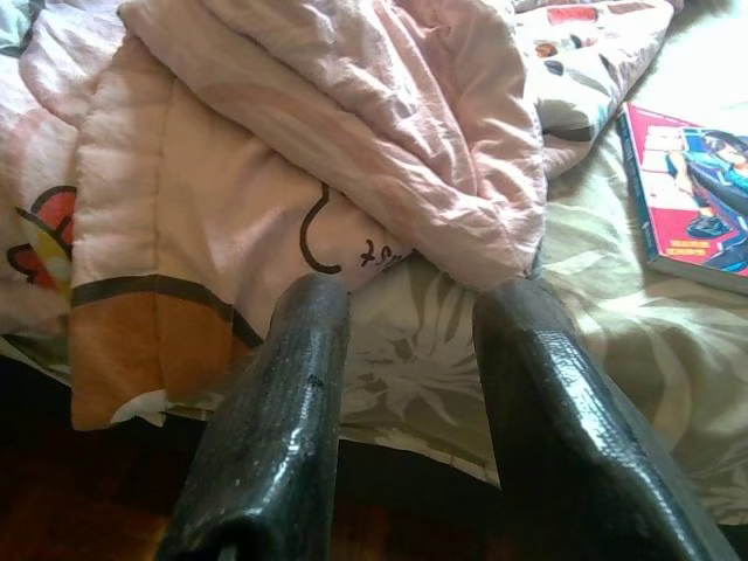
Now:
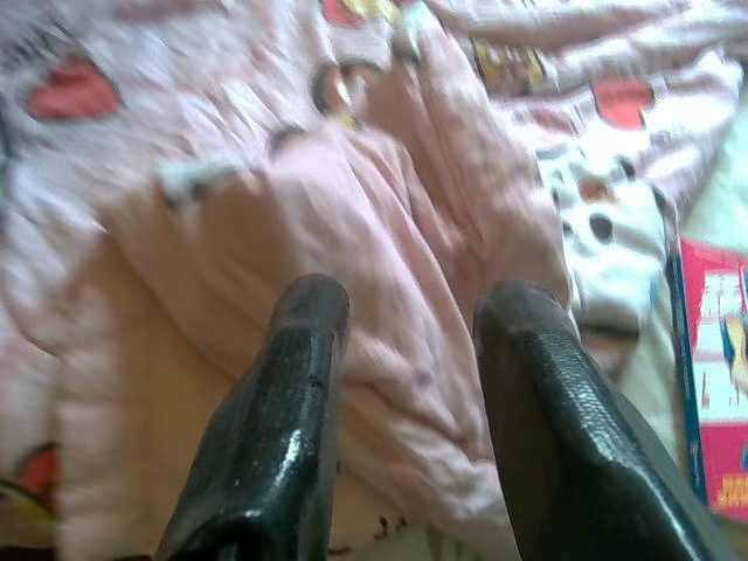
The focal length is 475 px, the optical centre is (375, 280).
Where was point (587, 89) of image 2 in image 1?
[540, 8]
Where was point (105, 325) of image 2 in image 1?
[123, 98]
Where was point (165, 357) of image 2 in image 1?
[176, 116]
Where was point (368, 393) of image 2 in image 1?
[355, 114]
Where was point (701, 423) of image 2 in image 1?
[650, 207]
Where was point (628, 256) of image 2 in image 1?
[579, 87]
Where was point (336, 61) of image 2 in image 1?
out of view
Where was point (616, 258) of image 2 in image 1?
[568, 87]
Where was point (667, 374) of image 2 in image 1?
[621, 188]
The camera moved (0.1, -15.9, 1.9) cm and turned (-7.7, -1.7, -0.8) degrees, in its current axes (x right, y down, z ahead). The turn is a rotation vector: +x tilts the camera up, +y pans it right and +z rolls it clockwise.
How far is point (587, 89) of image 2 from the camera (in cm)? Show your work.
Match in image 1: (540, 8)
Lens distortion: small
Corrected for the turn = (540, 8) rotated by (7.7, 1.7, 0.8) degrees = (577, -86)
Shift in y = -86 - 89 = -175 px
Pixels from centre = -86 - 280 = -366 px
Depth = (focal length * move down - pixels from centre * move ahead) / shift = (475 * (-15.9) - (-366) * 1.9) / (-175) = (-7552.5 - (-695.4)) / (-175) = -6857.1 / (-175) = 39.2 cm
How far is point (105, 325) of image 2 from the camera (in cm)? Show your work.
Match in image 1: (123, 98)
Lens distortion: small
Corrected for the turn = (123, 98) rotated by (7.7, 1.7, 0.8) degrees = (129, 20)
Shift in y = 20 - 325 = -305 px
Pixels from centre = 20 - 280 = -260 px
Depth = (focal length * move down - pixels from centre * move ahead) / shift = (475 * (-15.9) - (-260) * 1.9) / (-305) = (-7552.5 - (-494)) / (-305) = -7058.5 / (-305) = 23.1 cm
